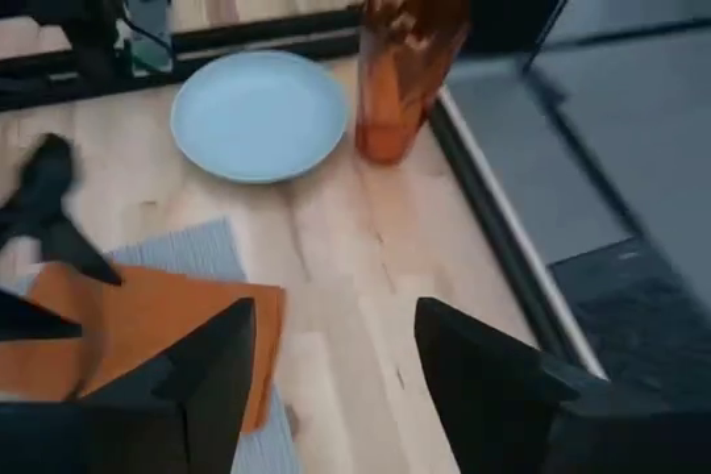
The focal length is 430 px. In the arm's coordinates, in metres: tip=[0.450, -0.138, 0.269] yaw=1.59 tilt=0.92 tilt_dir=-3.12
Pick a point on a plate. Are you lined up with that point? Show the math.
Plate: pixel (260, 117)
Going straight down, the gripper lands at: (309, 442)
Gap right in the picture ≈ -0.053 m
Gap up in the picture ≈ 0.350 m
Picture right, in the arm's axes = (cos(yaw), sin(yaw)) = (cos(1.59), sin(1.59)) = (-0.019, 1.000)
Picture up, in the arm's axes = (-sin(yaw), cos(yaw)) = (-1.000, -0.019)
Move = gap right · picture right + gap up · picture up = -0.053 · (-0.019, 1.000) + 0.350 · (-1.000, -0.019) = (-0.349, -0.060) m
Target = tip + move = (0.450, -0.138) + (-0.349, -0.060) = (0.101, -0.198) m
Length of the move = √((-0.349)² + (-0.060)²) = 0.354 m
Lined up (within 0.02 m)? 0.354 ≥ 0.02, so no
